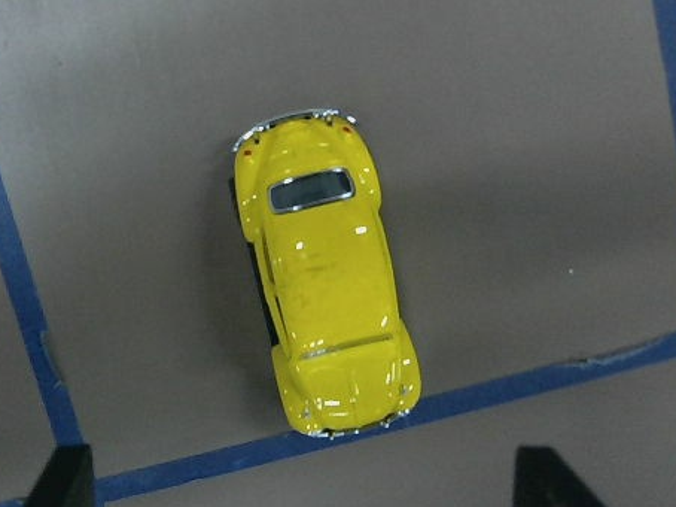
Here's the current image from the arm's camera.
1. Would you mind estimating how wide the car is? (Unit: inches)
approximately 1.7 inches
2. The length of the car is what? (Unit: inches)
approximately 4.1 inches
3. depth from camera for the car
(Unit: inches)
approximately 8.2 inches
